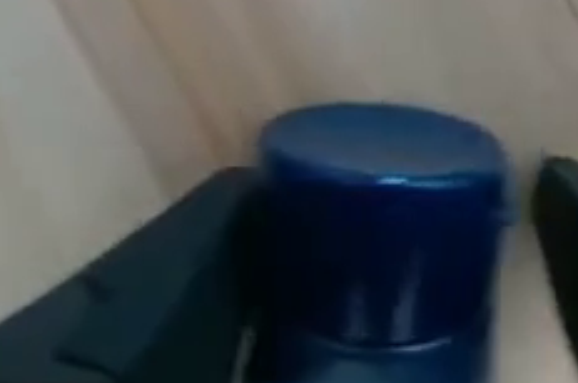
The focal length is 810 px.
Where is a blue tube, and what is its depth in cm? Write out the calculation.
Position in the image: (372, 287)
Edges: (245, 311), (491, 325)
Size in pixels = √((491 − 245)² + (325 − 311)²) = 246 px
Actual size ≈ 2.7 cm
Depth = focal length × actual size ÷ size in pixels = 810 × 2.7 ÷ 246 = 8.9 cm
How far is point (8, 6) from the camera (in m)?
0.095
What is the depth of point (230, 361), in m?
0.091
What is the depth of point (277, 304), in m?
0.087
